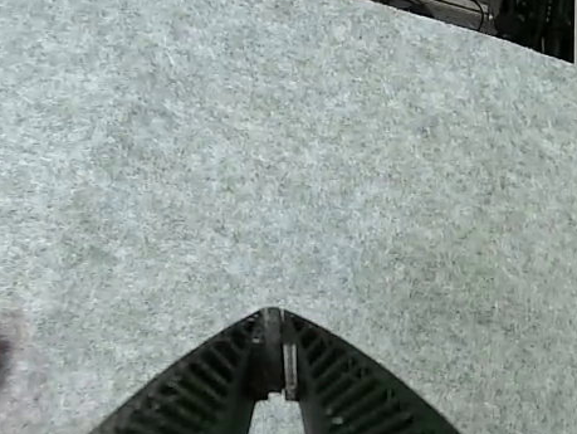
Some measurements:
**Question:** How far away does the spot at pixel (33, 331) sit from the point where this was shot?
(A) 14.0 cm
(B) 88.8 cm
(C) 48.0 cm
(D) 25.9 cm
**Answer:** (D) 25.9 cm

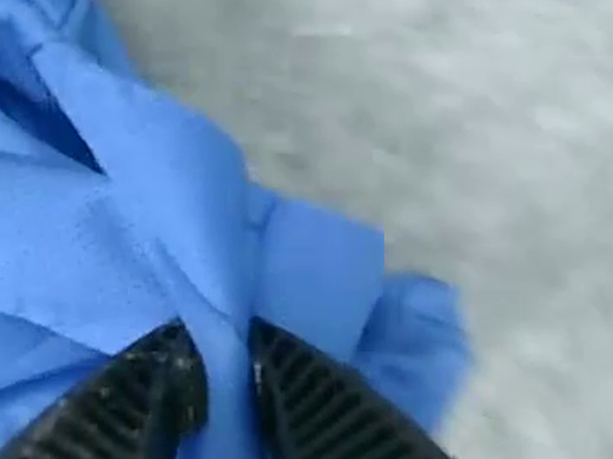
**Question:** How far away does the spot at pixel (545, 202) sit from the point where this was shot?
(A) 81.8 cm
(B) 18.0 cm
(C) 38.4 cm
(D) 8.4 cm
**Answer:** (B) 18.0 cm

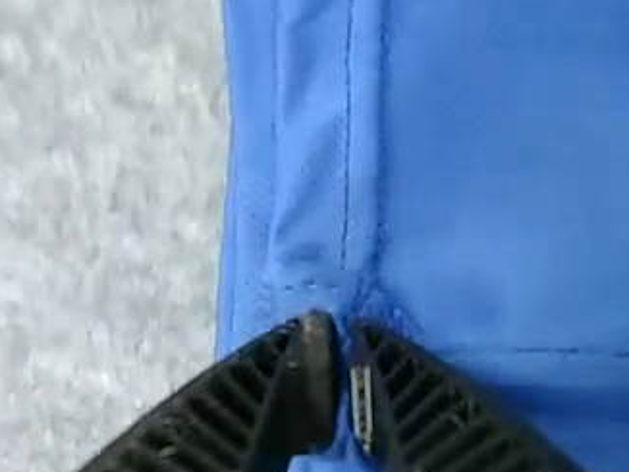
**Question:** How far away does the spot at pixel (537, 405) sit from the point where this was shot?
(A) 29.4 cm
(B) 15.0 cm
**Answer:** (B) 15.0 cm

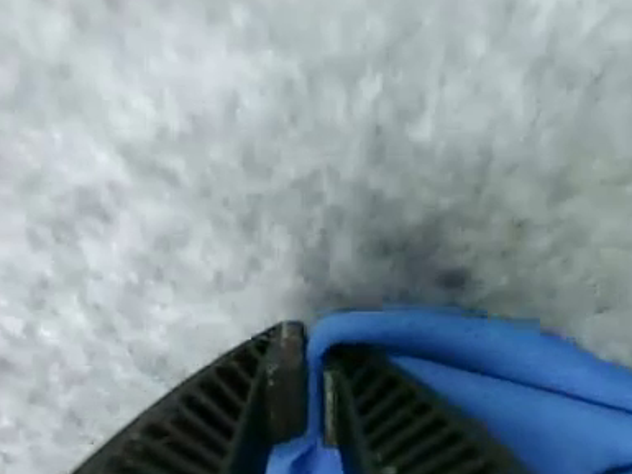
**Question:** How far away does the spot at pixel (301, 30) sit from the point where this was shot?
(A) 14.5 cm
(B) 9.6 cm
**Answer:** (B) 9.6 cm

